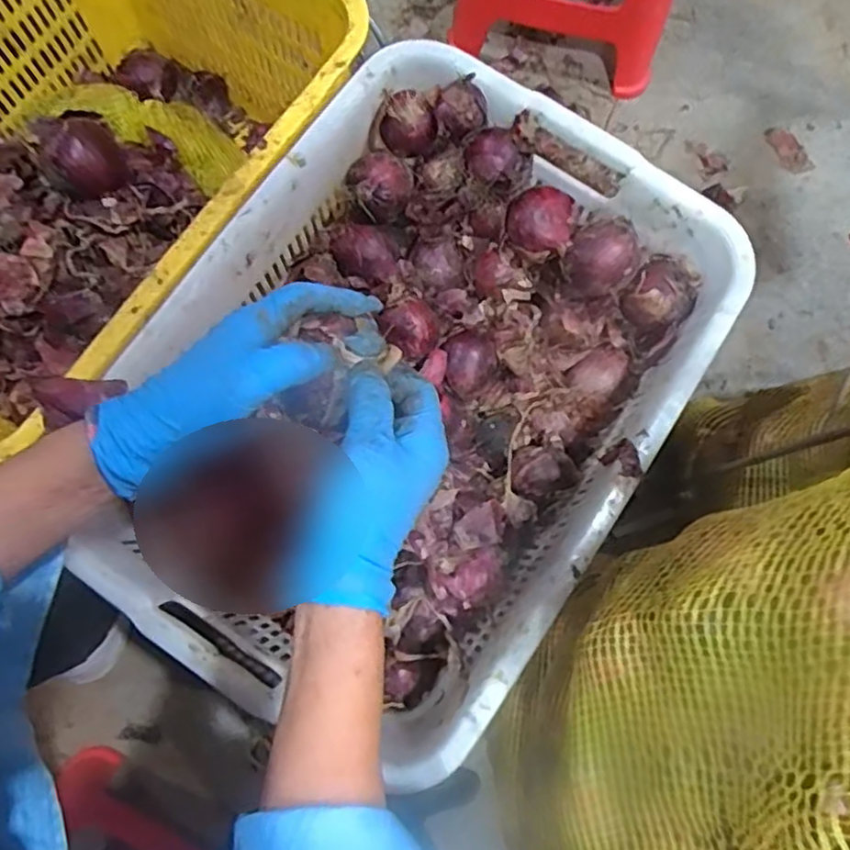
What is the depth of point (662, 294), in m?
0.674
